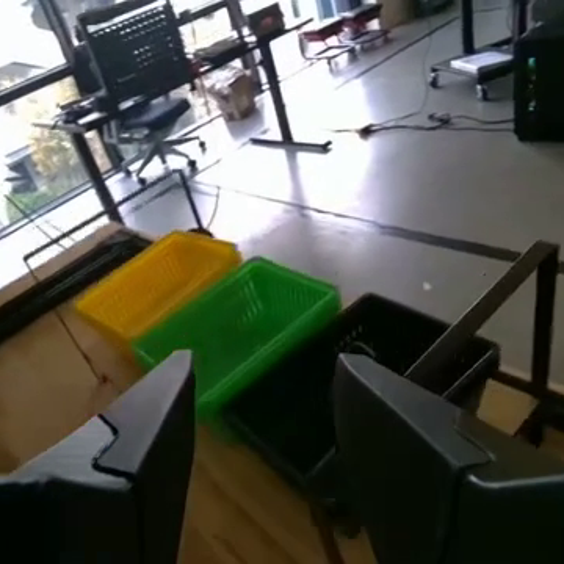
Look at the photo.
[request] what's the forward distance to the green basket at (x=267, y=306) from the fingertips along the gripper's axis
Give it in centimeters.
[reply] 37.2cm
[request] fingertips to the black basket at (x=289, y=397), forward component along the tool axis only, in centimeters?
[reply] 24.9cm
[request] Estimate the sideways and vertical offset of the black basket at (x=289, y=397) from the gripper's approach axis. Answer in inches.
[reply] right 1.7in; down 6.6in
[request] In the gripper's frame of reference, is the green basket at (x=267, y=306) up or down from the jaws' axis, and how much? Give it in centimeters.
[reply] down 14.3cm
